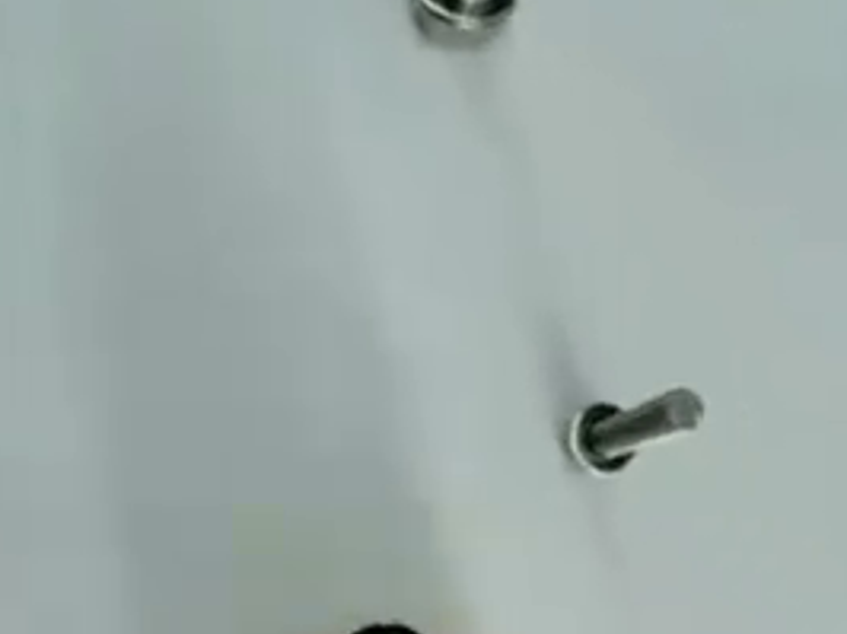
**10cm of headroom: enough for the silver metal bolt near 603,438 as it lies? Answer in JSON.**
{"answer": true}

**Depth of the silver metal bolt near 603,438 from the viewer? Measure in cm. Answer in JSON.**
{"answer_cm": 16.9}

